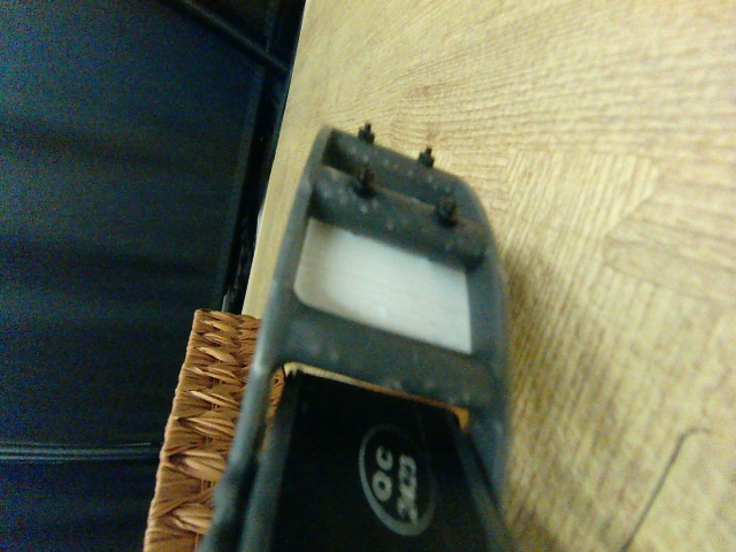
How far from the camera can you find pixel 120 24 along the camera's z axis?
47.8 centimetres

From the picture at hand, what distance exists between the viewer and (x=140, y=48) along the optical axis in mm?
493
